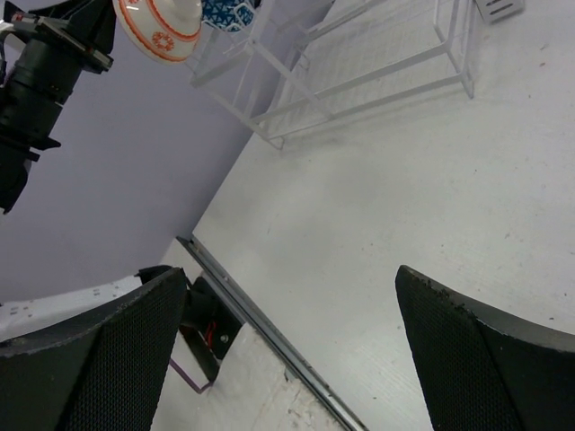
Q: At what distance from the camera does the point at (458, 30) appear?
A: 54.0 cm
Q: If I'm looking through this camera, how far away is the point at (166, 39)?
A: 42.2 cm
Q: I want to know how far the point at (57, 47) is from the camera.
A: 39.9 cm
